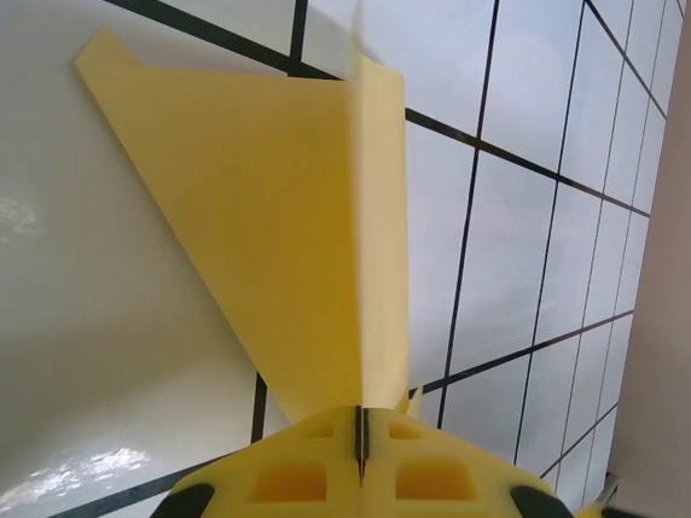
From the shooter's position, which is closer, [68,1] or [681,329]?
[68,1]

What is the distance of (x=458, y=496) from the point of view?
0.069 m

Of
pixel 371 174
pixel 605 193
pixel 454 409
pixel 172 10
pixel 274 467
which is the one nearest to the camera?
pixel 274 467

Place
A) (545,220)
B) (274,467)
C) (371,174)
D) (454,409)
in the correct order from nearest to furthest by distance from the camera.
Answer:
1. (274,467)
2. (371,174)
3. (454,409)
4. (545,220)

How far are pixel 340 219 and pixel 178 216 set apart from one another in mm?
46

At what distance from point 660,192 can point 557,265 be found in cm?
33.1

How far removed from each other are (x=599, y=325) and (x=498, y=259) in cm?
22.6

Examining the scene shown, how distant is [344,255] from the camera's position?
0.136 m

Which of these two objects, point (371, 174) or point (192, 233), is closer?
point (192, 233)

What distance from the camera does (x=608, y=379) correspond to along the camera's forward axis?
0.447 meters

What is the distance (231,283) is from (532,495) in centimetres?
7.7

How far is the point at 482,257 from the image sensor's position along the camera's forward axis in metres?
0.211

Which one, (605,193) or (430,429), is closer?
(430,429)

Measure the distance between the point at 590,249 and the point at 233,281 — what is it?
302 mm

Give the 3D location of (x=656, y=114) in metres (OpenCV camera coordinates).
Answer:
(0.295, -0.138, 0.442)

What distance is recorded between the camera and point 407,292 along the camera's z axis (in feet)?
0.559

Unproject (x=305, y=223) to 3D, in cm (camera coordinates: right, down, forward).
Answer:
(-1.0, -0.9, 12.5)

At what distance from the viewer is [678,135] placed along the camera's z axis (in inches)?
19.70

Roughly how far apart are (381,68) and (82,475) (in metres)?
0.127

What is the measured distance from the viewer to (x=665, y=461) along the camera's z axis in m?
0.540

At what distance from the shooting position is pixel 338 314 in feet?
0.454

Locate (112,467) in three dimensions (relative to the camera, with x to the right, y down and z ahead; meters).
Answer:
(-0.048, 0.043, 0.099)

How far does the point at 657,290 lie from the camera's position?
0.527m
